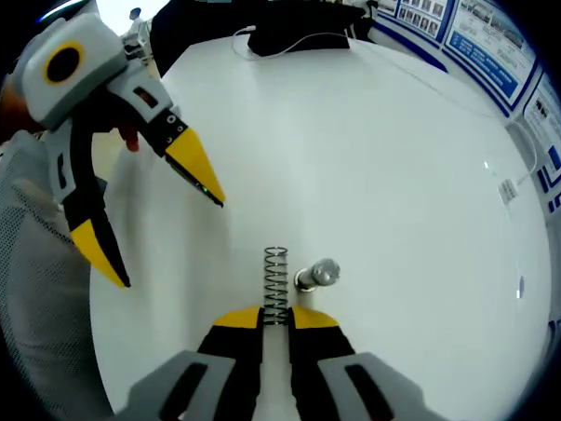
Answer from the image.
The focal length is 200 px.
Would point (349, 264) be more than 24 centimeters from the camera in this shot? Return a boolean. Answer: false
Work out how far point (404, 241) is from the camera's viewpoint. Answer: 14.1 centimeters
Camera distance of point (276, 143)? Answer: 18.0 centimeters
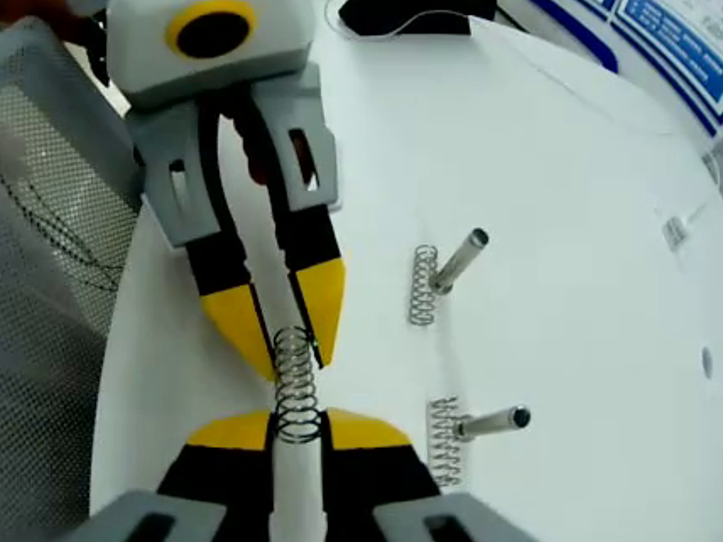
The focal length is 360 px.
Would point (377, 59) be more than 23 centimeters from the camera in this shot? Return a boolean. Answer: true
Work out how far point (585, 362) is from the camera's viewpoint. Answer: 23.3 centimeters
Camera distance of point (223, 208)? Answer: 13.5 centimeters
